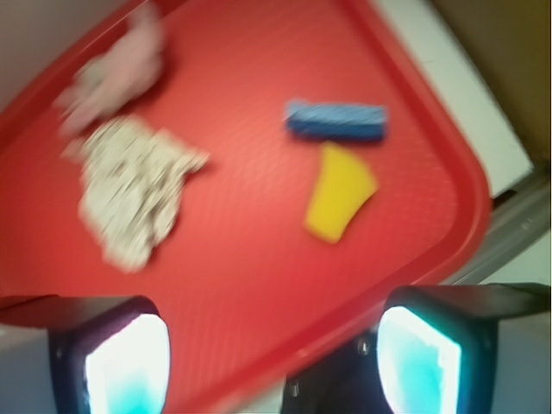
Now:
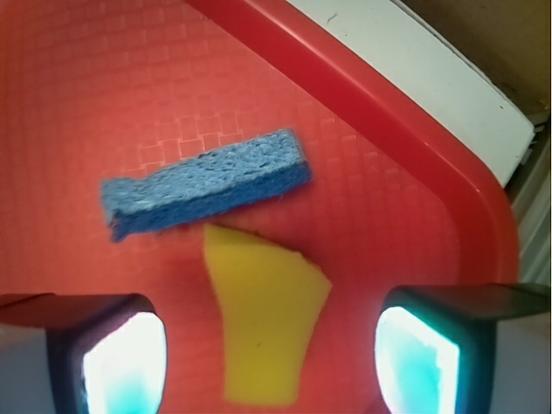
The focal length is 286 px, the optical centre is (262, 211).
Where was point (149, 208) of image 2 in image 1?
[308, 116]
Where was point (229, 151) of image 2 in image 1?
[354, 107]
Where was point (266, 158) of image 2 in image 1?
[367, 116]
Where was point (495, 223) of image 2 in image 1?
[479, 202]
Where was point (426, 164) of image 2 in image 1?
[451, 156]
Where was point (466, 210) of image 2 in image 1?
[465, 191]
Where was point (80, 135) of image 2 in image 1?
[274, 74]
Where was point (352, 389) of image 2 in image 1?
[360, 269]
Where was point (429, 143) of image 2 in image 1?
[455, 143]
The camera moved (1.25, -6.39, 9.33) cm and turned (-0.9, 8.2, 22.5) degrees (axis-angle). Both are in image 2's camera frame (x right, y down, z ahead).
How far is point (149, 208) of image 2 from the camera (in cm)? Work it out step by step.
Same point in image 1: (308, 116)
Lens distortion: small
With the camera's turn undone = (308, 116) rotated by (0.9, -8.2, -22.5) degrees = (227, 109)
Disparity in y = 109 - 208 = -99 px
Pixels from centre = 109 - 211 = -102 px
Depth = (focal length * move down - pixels from centre * move ahead) / disparity = (286 * (-6.39) - (-102) * 9.33) / (-99) = (-1827.54 - (-951.66)) / (-99) = -875.88 / (-99) = 8.8 cm
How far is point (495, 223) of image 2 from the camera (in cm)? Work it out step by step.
Same point in image 1: (479, 202)
Lens distortion: too large to triangulate
Depth ~ 10.7 cm
